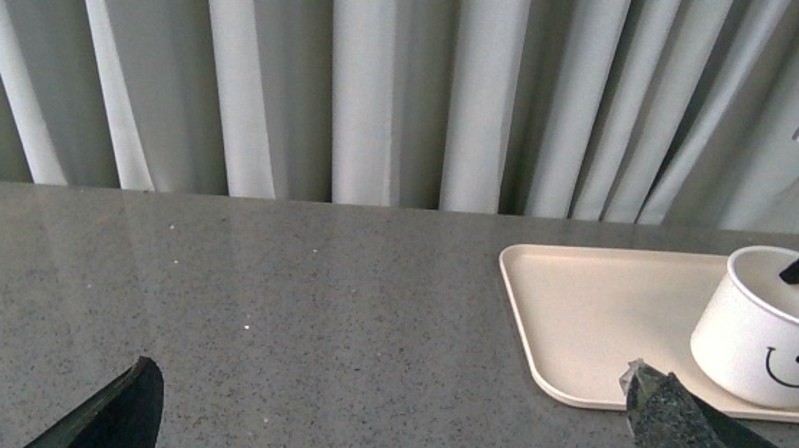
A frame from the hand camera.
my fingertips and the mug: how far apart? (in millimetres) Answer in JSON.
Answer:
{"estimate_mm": 408}
